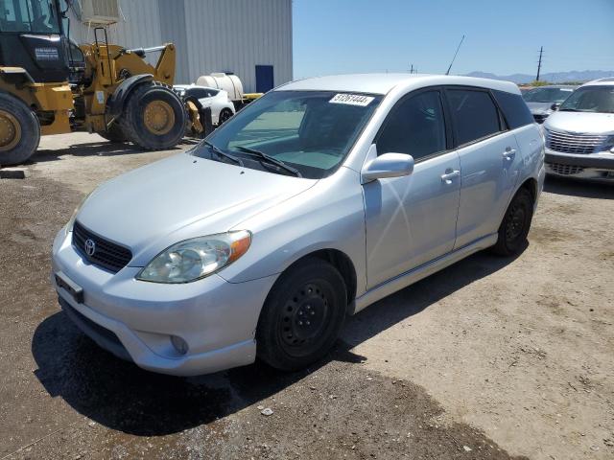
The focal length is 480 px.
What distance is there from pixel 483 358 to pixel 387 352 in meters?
0.60

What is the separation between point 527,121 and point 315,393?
11.2 feet

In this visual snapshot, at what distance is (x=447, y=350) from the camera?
3.12 m

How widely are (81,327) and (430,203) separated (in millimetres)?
2345

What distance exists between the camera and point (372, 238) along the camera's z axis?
9.77 feet

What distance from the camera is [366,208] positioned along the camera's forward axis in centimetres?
291

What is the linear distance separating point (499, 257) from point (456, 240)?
1.18 metres

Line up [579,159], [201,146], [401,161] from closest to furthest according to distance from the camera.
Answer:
1. [401,161]
2. [201,146]
3. [579,159]

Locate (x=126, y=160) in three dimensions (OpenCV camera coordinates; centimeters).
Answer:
(-378, -145, 998)

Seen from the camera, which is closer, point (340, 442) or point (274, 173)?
point (340, 442)

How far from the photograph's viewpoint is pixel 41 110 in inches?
381

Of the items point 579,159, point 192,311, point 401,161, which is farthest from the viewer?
point 579,159

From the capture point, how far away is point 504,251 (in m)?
4.56

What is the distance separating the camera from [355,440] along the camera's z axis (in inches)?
92.4

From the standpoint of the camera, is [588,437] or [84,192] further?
[84,192]

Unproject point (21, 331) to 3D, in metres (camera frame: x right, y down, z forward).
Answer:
(-1.96, 0.70, 3.29)

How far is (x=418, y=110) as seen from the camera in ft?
11.4

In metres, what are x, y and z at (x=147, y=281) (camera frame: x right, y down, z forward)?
(-0.79, 0.25, 2.37)

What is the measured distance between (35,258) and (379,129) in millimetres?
3471

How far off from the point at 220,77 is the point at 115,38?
15.9 ft

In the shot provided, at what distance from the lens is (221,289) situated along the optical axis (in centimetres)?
233

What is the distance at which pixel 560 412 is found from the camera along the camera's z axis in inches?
101

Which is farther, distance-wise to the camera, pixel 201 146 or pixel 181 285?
pixel 201 146
